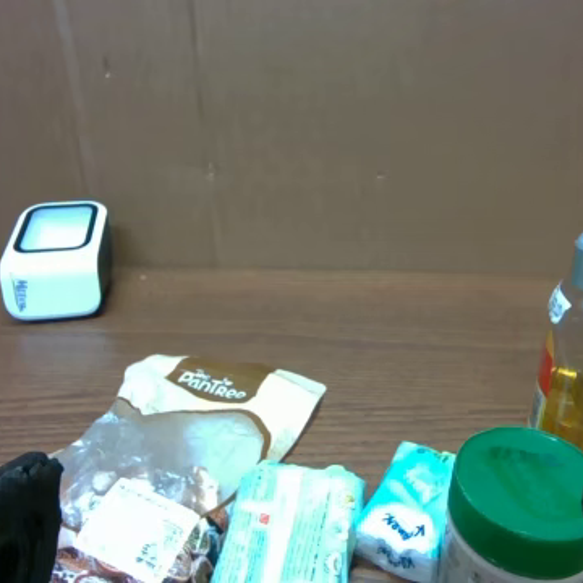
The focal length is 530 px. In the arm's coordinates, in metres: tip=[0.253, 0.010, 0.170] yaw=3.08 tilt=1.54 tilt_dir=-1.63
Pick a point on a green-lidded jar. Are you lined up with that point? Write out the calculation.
Green-lidded jar: at (517, 541)
Where the gripper would land, going straight down: below the image
Error right in the image: about 0.071 m
Error up in the image: about 0.068 m
Image right, in the arm's axes = (cos(yaw), sin(yaw)) = (cos(3.08), sin(3.08)) = (-0.998, 0.062)
Image up, in the arm's axes = (-sin(yaw), cos(yaw)) = (-0.062, -0.998)
Move = error right * image right + error up * image up = 0.071 * (-0.998, 0.062) + 0.068 * (-0.062, -0.998) = (-0.075, -0.063) m
New position = tip + move = (0.253, 0.010) + (-0.075, -0.063) = (0.178, -0.053) m
Length of the move = sqrt((-0.075)^2 + (-0.063)^2) = 0.098 m
Lined up (within 0.02 m)? 0.098 >= 0.02, so no
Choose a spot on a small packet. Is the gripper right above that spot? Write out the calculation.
Small packet: at (297, 507)
Where the gripper would land, going straight down: below the image
Error right in the image: about -0.020 m
Error up in the image: about 0.127 m
Image right, in the arm's axes = (cos(yaw), sin(yaw)) = (cos(3.08), sin(3.08)) = (-0.998, 0.062)
Image up, in the arm's axes = (-sin(yaw), cos(yaw)) = (-0.062, -0.998)
Move = error right * image right + error up * image up = -0.020 * (-0.998, 0.062) + 0.127 * (-0.062, -0.998) = (0.012, -0.128) m
New position = tip + move = (0.253, 0.010) + (0.012, -0.128) = (0.265, -0.118) m
Length of the move = sqrt(0.012^2 + (-0.128)^2) = 0.129 m
Lined up (within 0.02 m)? 0.129 >= 0.02, so no
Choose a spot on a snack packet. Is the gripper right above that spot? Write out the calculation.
Snack packet: at (203, 418)
Where the gripper would land, going straight down: below the image
Error right in the image: about -0.090 m
Error up in the image: about 0.208 m
Image right, in the arm's axes = (cos(yaw), sin(yaw)) = (cos(3.08), sin(3.08)) = (-0.998, 0.062)
Image up, in the arm's axes = (-sin(yaw), cos(yaw)) = (-0.062, -0.998)
Move = error right * image right + error up * image up = -0.090 * (-0.998, 0.062) + 0.208 * (-0.062, -0.998) = (0.077, -0.213) m
New position = tip + move = (0.253, 0.010) + (0.077, -0.213) = (0.330, -0.203) m
Length of the move = sqrt(0.077^2 + (-0.213)^2) = 0.226 m
Lined up (within 0.02 m)? 0.226 >= 0.02, so no
